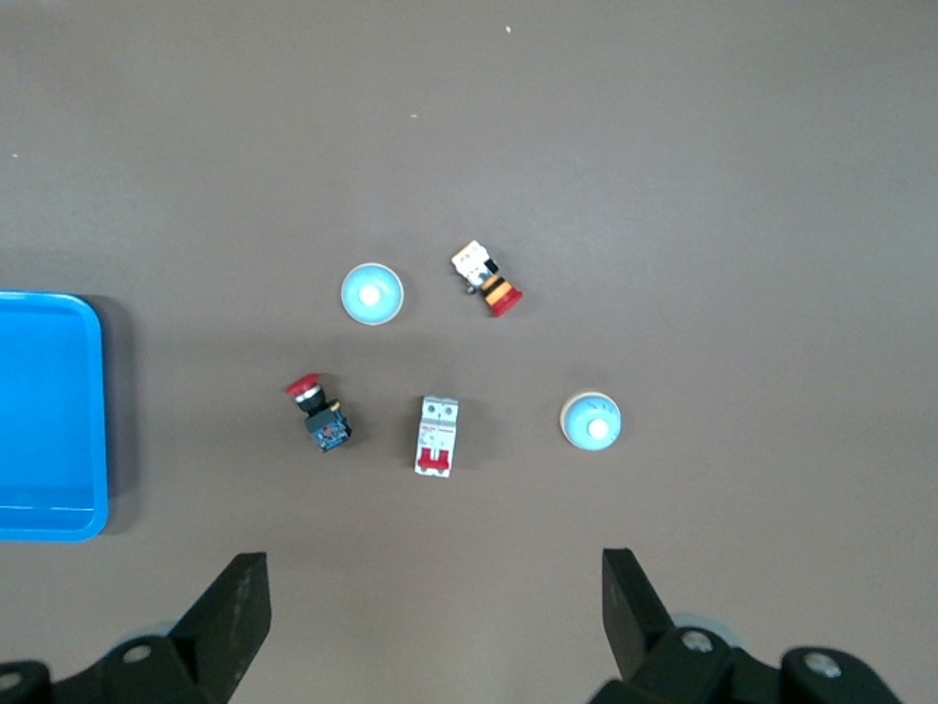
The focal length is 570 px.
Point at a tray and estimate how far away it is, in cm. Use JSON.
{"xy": [53, 417], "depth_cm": 60.4}
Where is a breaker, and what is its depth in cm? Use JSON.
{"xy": [437, 436], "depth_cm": 55.8}
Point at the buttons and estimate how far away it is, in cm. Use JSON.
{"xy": [320, 411], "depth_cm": 59.2}
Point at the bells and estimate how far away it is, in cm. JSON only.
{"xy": [371, 295], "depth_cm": 55.9}
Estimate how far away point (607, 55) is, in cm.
57.3
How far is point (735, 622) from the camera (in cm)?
66.4
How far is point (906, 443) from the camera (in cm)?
63.9
